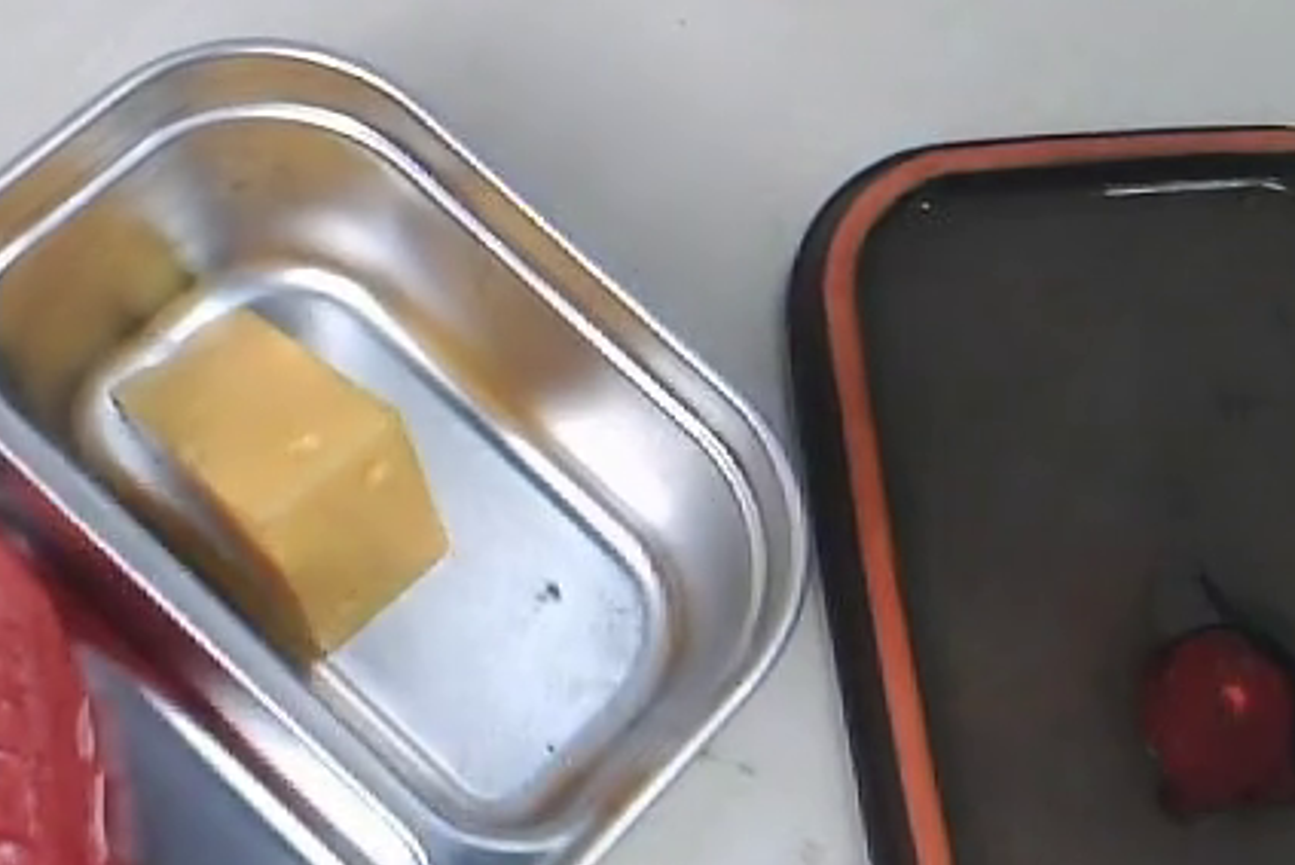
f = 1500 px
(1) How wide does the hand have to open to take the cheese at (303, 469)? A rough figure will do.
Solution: 36mm
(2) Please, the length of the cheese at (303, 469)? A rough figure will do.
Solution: 66mm
